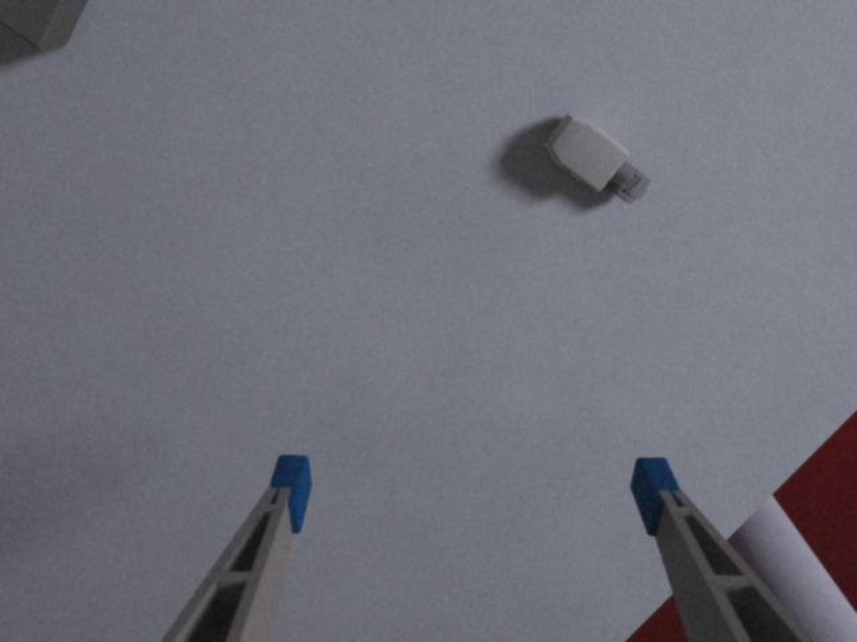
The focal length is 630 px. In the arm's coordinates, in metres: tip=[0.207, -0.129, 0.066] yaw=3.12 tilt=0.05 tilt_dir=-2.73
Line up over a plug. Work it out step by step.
Plug: pixel (596, 158)
Going straight down, the gripper lands at: (445, 284)
Error right in the picture ≈ 0.053 m
Error up in the picture ≈ 0.056 m
Picture right, in the arm's axes = (cos(yaw), sin(yaw)) = (cos(3.12), sin(3.12)) = (-1.000, 0.022)
Picture up, in the arm's axes = (-sin(yaw), cos(yaw)) = (-0.022, -1.000)
Move = error right × picture right + error up × picture up = 0.053 × (-1.000, 0.022) + 0.056 × (-0.022, -1.000) = (-0.054, -0.055) m
Goal = tip + move = (0.207, -0.129) + (-0.054, -0.055) = (0.153, -0.184) m
Length of the move = √((-0.054)² + (-0.055)²) = 0.077 m
Lined up before moving (within 0.02 m)? 0.077 ≥ 0.02, so no
